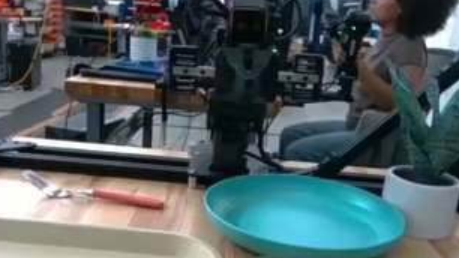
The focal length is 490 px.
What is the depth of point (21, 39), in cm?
503.7
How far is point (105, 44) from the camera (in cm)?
503.1
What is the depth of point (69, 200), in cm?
64.1
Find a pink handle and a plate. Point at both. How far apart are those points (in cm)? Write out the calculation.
Pink handle: at (143, 201), depth ≈ 65.4 cm
Plate: at (296, 216), depth ≈ 66.3 cm
Difference in the image plane ≈ 20.7 cm
Depth difference = 66.3 - 65.4 = 0.9 cm
Straight-line distance = sqrt(difference in the image plane^2 + depth difference^2) = sqrt(20.7^2 + 0.9^2) = 20.7 cm
